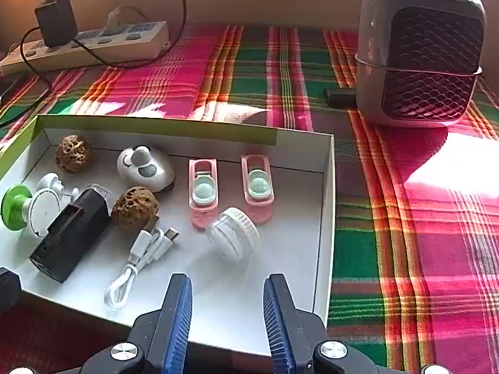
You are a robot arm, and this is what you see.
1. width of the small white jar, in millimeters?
28
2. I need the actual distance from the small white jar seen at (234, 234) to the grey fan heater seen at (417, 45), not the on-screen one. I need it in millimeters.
196
